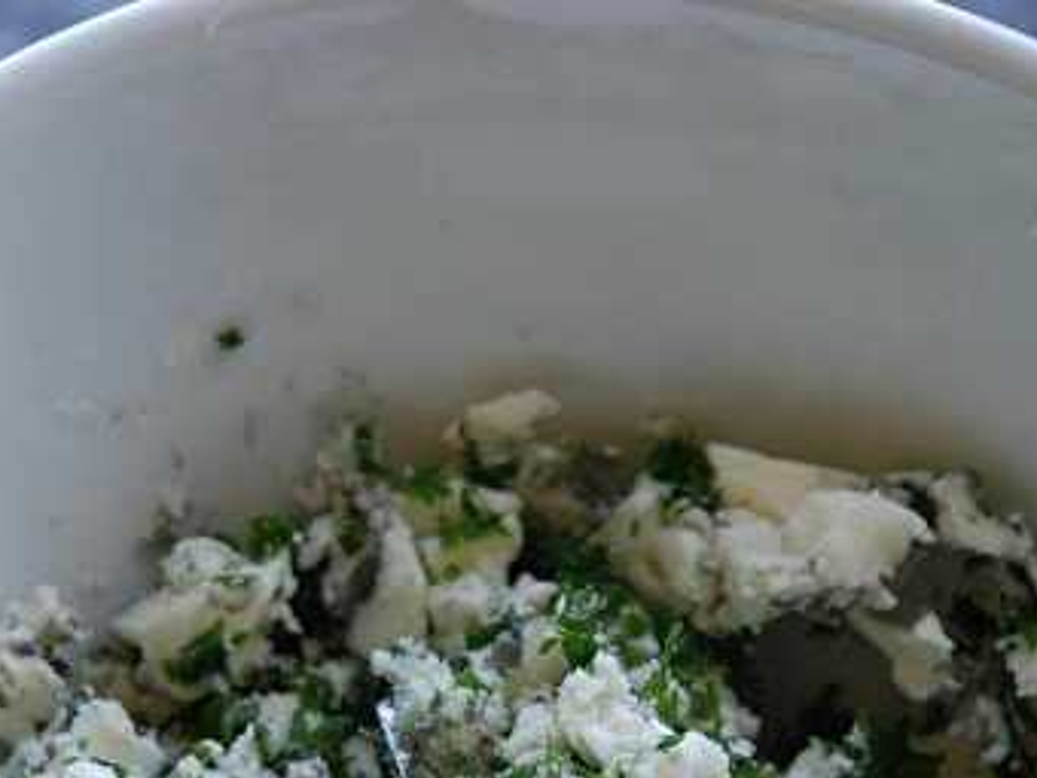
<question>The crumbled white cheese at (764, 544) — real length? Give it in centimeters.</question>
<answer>2.6 centimeters</answer>
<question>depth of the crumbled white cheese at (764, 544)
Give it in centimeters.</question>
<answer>27.8 centimeters</answer>
